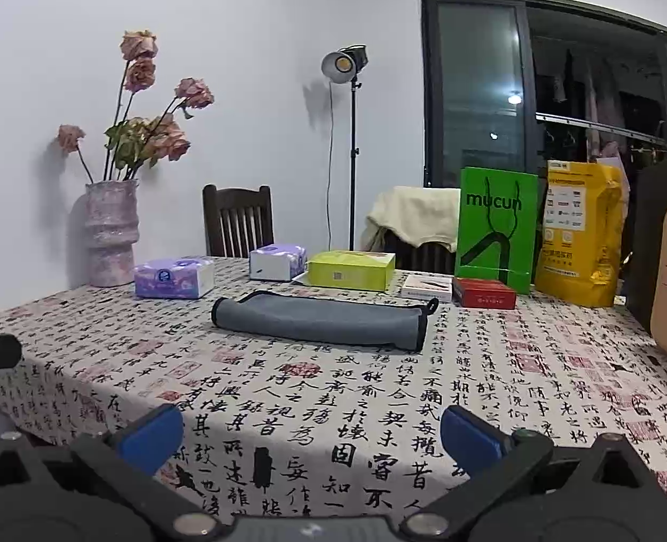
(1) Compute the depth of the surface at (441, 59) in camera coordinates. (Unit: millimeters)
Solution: It's roughly 2159 millimeters from the lens.
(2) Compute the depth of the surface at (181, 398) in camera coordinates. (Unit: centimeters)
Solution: It's about 34.6 centimeters away.
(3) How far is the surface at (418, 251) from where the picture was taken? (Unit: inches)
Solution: 67.2 inches from the camera.
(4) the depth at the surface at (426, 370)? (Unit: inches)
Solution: Somewhere near 16.8 inches.
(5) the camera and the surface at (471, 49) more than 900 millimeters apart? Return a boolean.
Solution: true
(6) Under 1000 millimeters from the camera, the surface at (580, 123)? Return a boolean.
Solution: false
